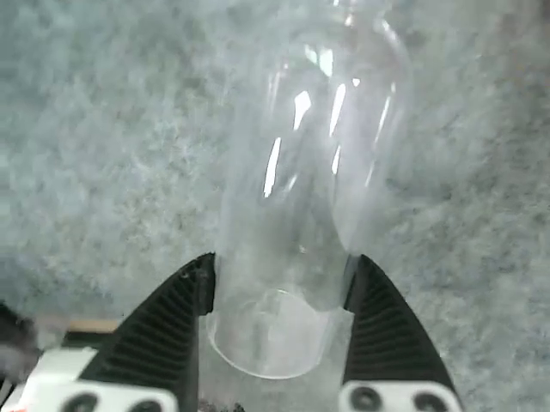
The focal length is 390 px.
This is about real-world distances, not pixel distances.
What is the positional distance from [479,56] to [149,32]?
0.096 metres

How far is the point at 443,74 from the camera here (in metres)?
0.116

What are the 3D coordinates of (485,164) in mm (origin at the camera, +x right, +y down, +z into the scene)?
(67, -14, 128)

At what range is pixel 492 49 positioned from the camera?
11.2cm

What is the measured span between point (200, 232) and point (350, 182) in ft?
0.194

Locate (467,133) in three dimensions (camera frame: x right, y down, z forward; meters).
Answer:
(0.058, -0.023, 0.123)

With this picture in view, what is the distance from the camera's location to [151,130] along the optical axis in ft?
0.416

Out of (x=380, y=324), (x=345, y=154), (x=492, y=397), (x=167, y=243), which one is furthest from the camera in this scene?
(x=492, y=397)

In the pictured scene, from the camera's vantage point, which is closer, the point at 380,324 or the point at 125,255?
the point at 380,324

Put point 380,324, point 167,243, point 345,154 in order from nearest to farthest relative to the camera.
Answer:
point 380,324
point 345,154
point 167,243

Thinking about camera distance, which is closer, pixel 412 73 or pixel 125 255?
pixel 412 73

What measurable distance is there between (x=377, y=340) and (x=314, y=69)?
7.8 centimetres

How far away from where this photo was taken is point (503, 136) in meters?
0.124

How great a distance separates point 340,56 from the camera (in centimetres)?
11.4

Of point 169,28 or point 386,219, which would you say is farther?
point 386,219

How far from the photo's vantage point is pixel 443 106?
0.120 m

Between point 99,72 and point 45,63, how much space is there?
16mm

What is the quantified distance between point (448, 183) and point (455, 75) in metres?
0.035

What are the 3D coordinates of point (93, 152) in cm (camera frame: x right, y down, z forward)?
(-6.4, -1.8, 13.1)

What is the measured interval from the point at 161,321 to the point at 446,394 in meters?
0.067

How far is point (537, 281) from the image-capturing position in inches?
5.93

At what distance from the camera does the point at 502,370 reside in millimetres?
174

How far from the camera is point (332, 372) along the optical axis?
180 millimetres
